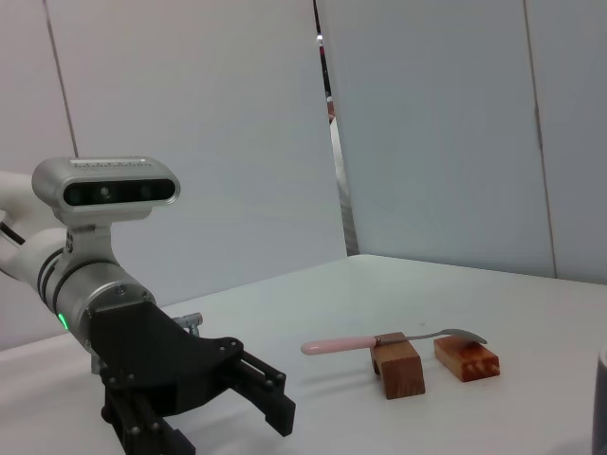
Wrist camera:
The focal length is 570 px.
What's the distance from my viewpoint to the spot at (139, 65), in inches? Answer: roughly 31.7 in
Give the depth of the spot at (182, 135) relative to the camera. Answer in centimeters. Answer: roughly 84.2 cm
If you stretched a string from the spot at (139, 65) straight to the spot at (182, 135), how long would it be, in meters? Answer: roughly 0.109 m
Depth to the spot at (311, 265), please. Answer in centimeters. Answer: roughly 96.7 cm
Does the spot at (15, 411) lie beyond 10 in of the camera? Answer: yes
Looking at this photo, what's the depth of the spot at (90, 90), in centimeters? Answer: roughly 77.8 cm
